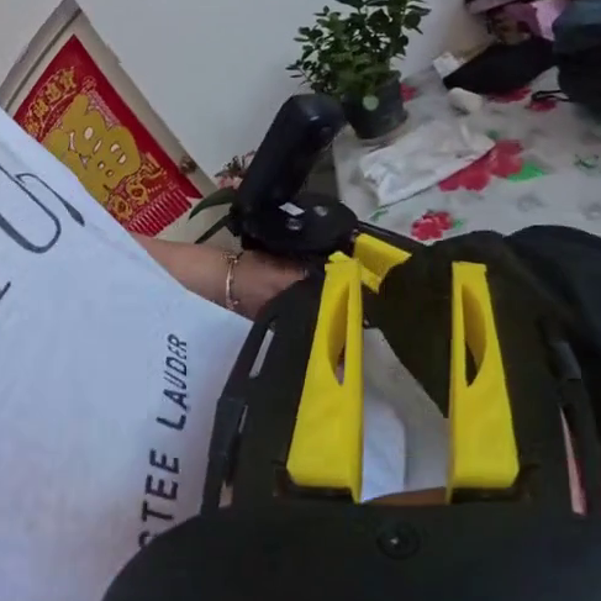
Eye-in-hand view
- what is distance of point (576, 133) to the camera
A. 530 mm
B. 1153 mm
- A.
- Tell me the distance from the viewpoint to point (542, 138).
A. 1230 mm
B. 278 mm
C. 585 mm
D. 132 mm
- C.
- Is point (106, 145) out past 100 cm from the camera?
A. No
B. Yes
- B.
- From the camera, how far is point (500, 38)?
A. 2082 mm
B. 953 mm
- B.
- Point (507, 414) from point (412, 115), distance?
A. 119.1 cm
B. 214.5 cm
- A.
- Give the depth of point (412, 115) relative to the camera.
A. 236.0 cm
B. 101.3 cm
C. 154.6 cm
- B.
